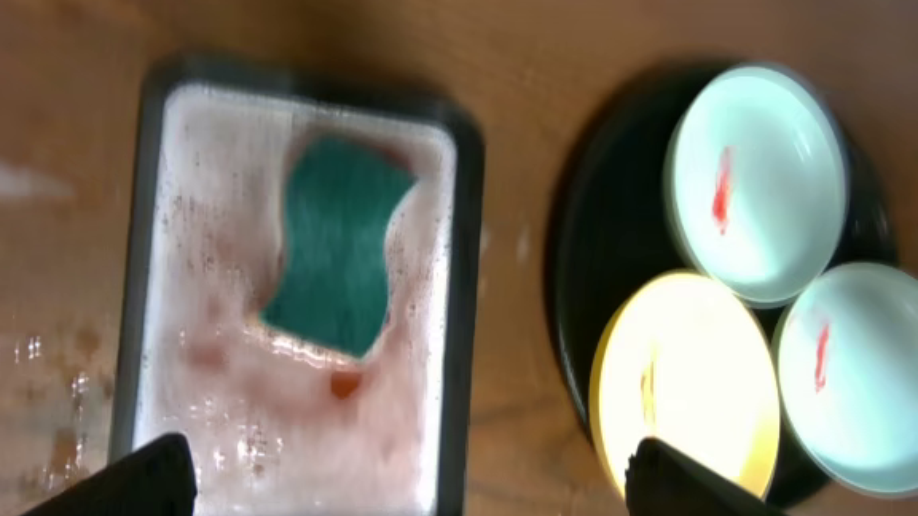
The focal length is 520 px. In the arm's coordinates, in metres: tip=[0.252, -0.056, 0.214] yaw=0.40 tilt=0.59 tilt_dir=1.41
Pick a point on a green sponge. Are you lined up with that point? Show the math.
Green sponge: at (346, 190)
Going straight down, the gripper lands at: (284, 351)
Gap right in the picture ≈ 0.031 m
Gap up in the picture ≈ 0.091 m
Picture right, in the arm's axes = (cos(yaw), sin(yaw)) = (cos(0.40), sin(0.40)) = (0.921, 0.389)
Picture up, in the arm's axes = (-sin(yaw), cos(yaw)) = (-0.389, 0.921)
Move = gap right × picture right + gap up × picture up = 0.031 × (0.921, 0.389) + 0.091 × (-0.389, 0.921) = (-0.007, 0.096) m
Target = tip + move = (0.252, -0.056) + (-0.007, 0.096) = (0.245, 0.040) m
Length of the move = √((-0.007)² + 0.096²) = 0.096 m
Lined up (within 0.02 m)? 0.096 ≥ 0.02, so no
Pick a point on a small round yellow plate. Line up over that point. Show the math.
Small round yellow plate: at (682, 390)
Going straight down, the gripper lands at: (284, 351)
Gap right in the picture ≈ 0.300 m
Gap up in the picture ≈ -0.039 m
Picture right, in the arm's axes = (cos(yaw), sin(yaw)) = (cos(0.40), sin(0.40)) = (0.921, 0.389)
Picture up, in the arm's axes = (-sin(yaw), cos(yaw)) = (-0.389, 0.921)
Move = gap right × picture right + gap up × picture up = 0.300 × (0.921, 0.389) + (-0.039) × (-0.389, 0.921) = (0.291, 0.081) m
Target = tip + move = (0.252, -0.056) + (0.291, 0.081) = (0.543, 0.025) m
Length of the move = √(0.291² + 0.081²) = 0.302 m
Lined up before moving (within 0.02 m)? 0.302 ≥ 0.02, so no
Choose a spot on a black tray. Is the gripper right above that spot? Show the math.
Black tray: at (611, 249)
Going straight down, the gripper lands at: (284, 351)
Gap right in the picture ≈ 0.232 m
Gap up in the picture ≈ 0.069 m
Picture right, in the arm's axes = (cos(yaw), sin(yaw)) = (cos(0.40), sin(0.40)) = (0.921, 0.389)
Picture up, in the arm's axes = (-sin(yaw), cos(yaw)) = (-0.389, 0.921)
Move = gap right × picture right + gap up × picture up = 0.232 × (0.921, 0.389) + 0.069 × (-0.389, 0.921) = (0.187, 0.154) m
Target = tip + move = (0.252, -0.056) + (0.187, 0.154) = (0.439, 0.098) m
Length of the move = √(0.187² + 0.154²) = 0.242 m
Lined up (within 0.02 m)? 0.242 ≥ 0.02, so no
